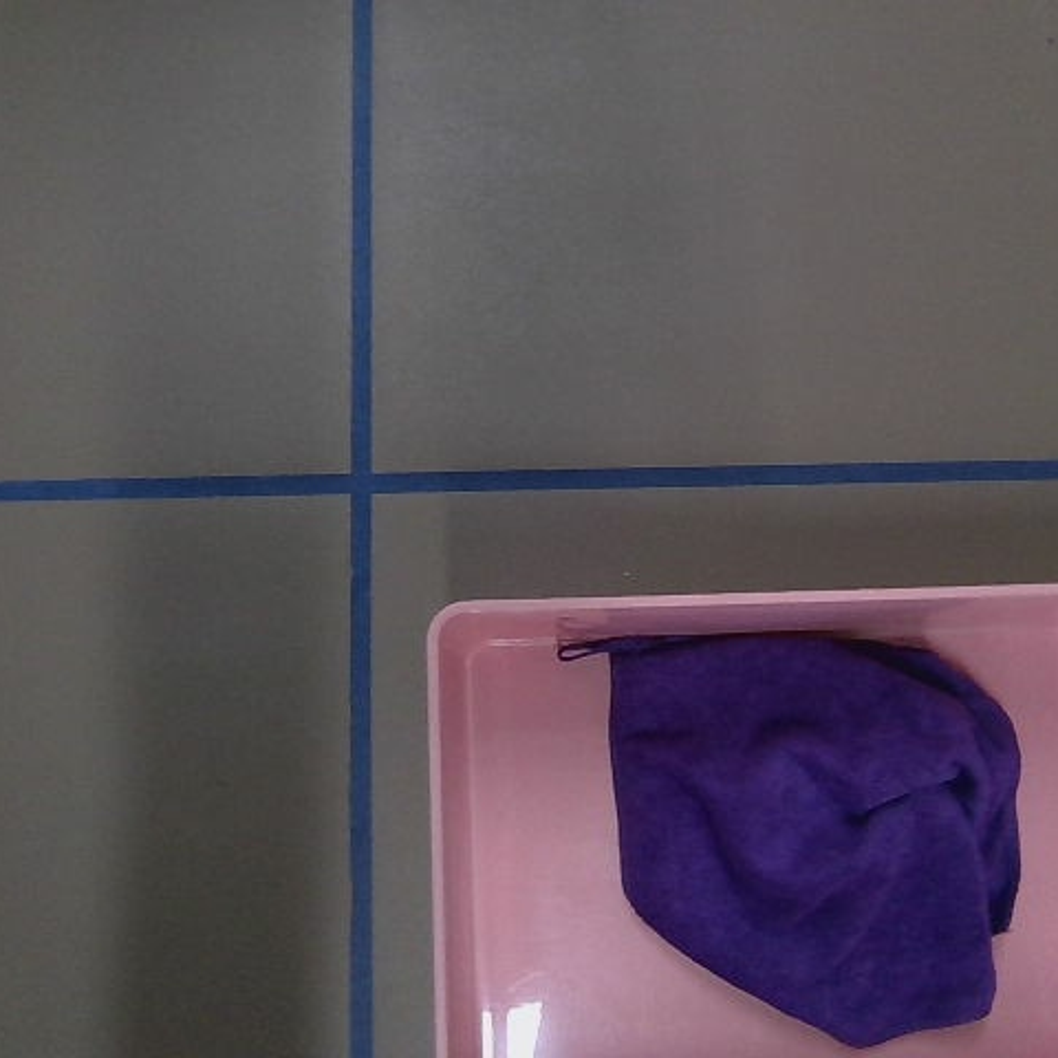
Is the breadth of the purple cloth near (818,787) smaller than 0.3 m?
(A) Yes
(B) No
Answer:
A
